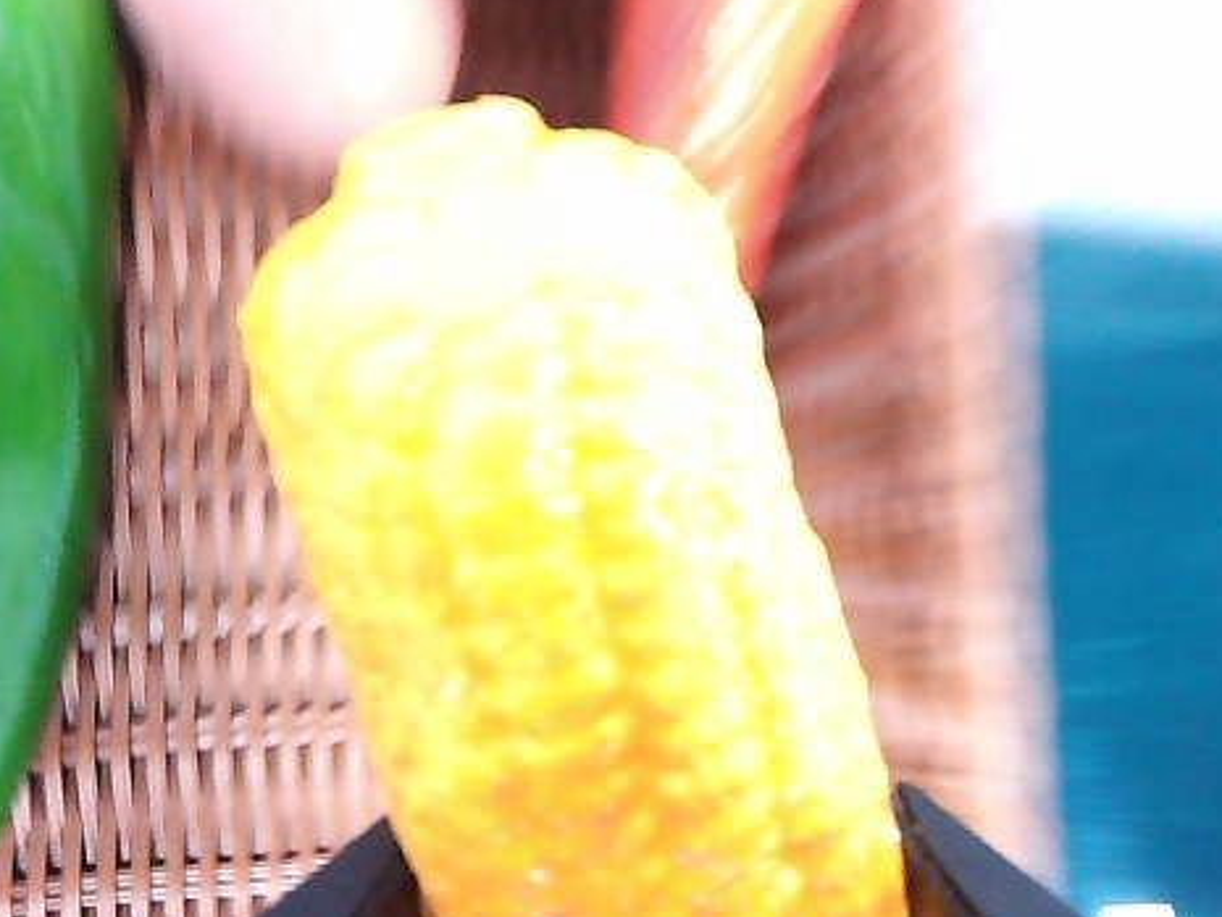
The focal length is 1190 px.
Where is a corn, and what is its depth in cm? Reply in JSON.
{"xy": [519, 408], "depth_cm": 8.3}
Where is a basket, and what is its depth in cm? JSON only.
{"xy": [203, 776], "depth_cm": 20.7}
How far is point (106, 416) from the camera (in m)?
0.189
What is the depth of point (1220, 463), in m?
0.271
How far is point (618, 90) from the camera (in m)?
0.193
